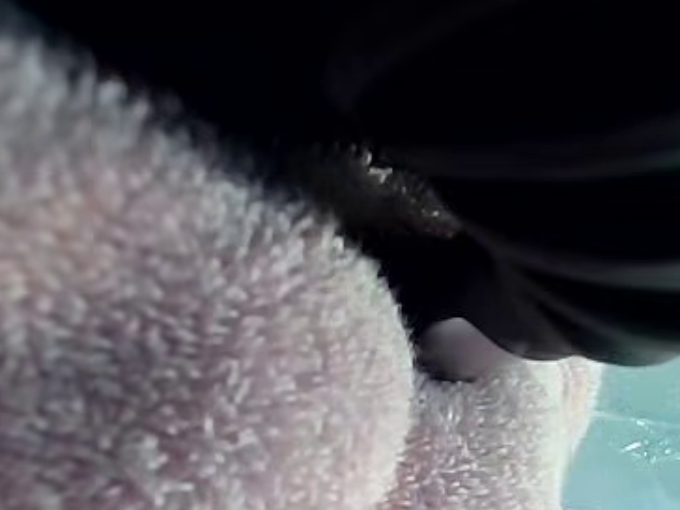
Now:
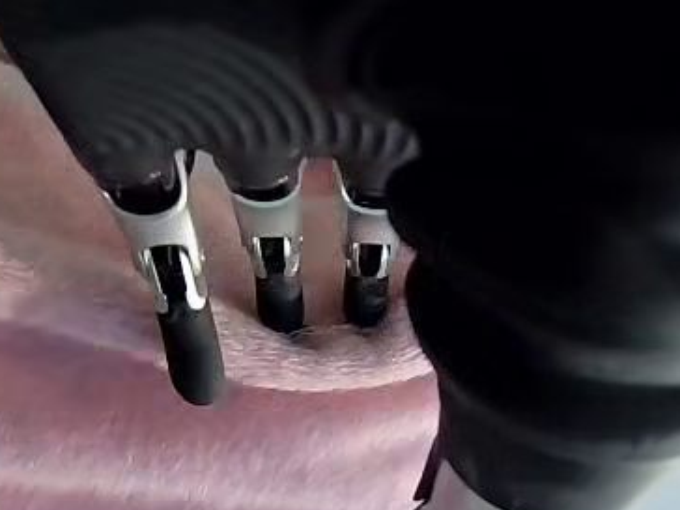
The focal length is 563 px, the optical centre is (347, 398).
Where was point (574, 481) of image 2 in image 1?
on the gripper
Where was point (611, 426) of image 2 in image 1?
on the gripper
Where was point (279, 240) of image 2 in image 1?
moved
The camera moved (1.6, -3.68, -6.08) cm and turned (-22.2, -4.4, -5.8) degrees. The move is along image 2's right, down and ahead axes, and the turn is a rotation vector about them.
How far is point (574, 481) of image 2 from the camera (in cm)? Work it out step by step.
In image 1: it moves with the camera, so can't triangulate
Depth by eye ≈ 7.4 cm
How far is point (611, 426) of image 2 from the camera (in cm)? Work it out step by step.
In image 1: it moves with the camera, so can't triangulate
Depth by eye ≈ 6.4 cm
